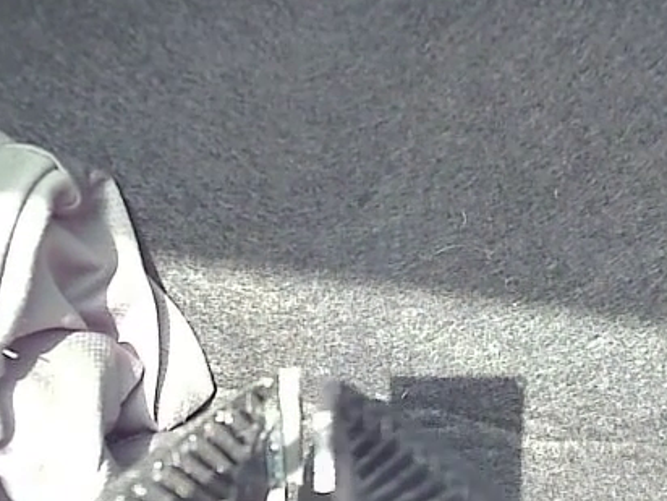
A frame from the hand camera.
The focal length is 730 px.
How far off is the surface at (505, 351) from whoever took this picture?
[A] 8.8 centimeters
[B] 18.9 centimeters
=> B
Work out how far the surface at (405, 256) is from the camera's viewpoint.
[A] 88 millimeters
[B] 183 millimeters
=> B
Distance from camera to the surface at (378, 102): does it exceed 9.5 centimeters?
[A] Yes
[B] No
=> A
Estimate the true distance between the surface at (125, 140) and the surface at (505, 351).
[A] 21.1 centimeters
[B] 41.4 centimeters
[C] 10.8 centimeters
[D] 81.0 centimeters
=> C
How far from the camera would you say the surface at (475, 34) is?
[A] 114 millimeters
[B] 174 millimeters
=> B
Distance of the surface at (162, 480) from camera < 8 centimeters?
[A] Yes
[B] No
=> B
